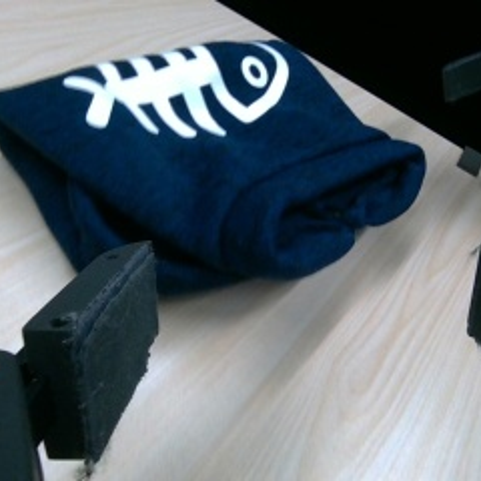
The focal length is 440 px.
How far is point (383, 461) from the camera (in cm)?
17.4
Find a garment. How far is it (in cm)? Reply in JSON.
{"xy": [211, 159], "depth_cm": 20.4}
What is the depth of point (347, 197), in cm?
23.1
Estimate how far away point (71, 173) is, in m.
0.178
